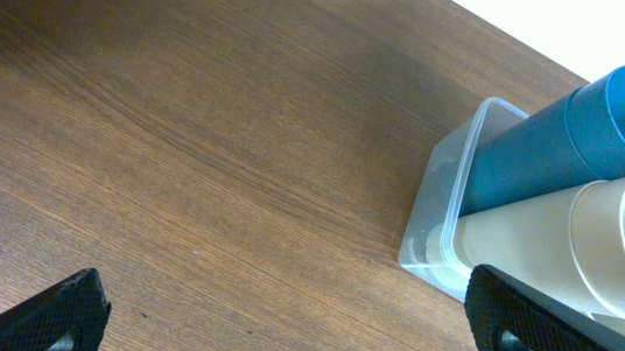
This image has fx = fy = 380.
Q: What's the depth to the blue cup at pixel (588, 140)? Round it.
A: about 27 centimeters
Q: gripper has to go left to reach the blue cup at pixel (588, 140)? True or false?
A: false
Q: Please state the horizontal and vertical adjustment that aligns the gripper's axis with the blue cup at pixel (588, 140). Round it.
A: right: 21 centimeters, down: 4 centimeters
